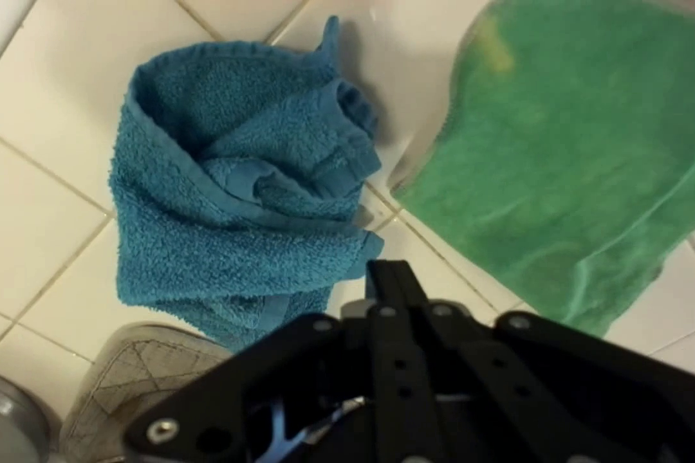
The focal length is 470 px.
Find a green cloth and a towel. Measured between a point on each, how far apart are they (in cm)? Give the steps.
Green cloth: at (573, 166), depth: about 24.1 cm
Towel: at (237, 257), depth: about 21.3 cm
Offset across the image: about 17.3 cm
Depth offset = 24.1 - 21.3 = 2.8 cm
Total distance = sqrt(offset across the image^2 + depth offset^2) = sqrt(17.3^2 + 2.8^2) = 17.5 cm
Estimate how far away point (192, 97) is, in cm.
21.5
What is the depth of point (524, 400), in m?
0.09
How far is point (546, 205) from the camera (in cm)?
25.4
